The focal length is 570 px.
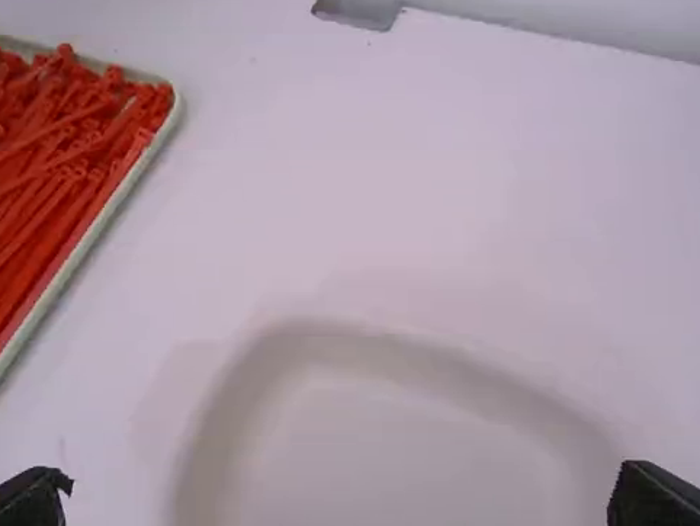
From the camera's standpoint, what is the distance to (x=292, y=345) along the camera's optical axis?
0.912 feet

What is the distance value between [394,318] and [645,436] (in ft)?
0.440

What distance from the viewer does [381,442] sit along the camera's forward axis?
0.273 m

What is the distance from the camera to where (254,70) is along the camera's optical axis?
1.358 ft

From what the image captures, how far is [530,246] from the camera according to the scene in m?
0.327

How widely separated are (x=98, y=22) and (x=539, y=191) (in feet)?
1.187

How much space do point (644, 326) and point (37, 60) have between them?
16.96 inches

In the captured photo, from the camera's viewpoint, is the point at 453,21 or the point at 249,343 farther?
the point at 453,21

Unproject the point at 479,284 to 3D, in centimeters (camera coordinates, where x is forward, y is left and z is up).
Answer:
(31.6, -7.2, -1.2)

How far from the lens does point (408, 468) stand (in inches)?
10.47

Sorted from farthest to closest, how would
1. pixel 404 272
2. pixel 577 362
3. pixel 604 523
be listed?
pixel 404 272, pixel 577 362, pixel 604 523

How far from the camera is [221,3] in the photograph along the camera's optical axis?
0.456 m

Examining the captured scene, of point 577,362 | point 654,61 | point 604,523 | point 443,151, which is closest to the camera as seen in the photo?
point 604,523

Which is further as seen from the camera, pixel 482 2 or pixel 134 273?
pixel 482 2

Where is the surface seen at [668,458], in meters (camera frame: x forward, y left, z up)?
(0.264, -0.149, -0.092)

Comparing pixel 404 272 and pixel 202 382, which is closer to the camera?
pixel 202 382

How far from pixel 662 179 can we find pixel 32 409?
381 mm

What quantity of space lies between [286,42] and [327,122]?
0.289ft

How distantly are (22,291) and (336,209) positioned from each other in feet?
0.608

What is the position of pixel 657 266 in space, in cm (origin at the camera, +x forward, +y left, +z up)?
(31.6, -16.9, -0.2)

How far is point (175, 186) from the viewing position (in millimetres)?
363

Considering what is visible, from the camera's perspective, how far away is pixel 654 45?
415 mm

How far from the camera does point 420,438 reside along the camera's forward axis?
0.273 m
